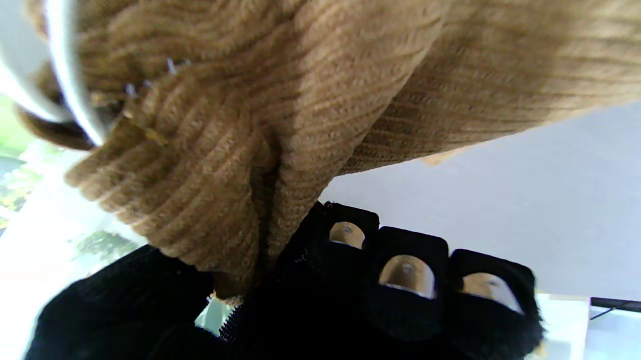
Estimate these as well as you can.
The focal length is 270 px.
What distance is the spot at <463, 206> from the camera at? 31 centimeters.
How far from the spot at <463, 206> is the ribbed fabric at pixel <240, 125>? 32 centimeters.
Range to the spot at <609, 195>? 20 centimeters.
Checking: how far is the ribbed fabric at pixel <240, 125> from my camera right now? 6 centimeters.
Of the spot at <39, 235> and the spot at <221, 176>, which is a longer way from the camera? The spot at <39, 235>.
Could you estimate how far the spot at <200, 213> is from the camera? 6 centimeters.
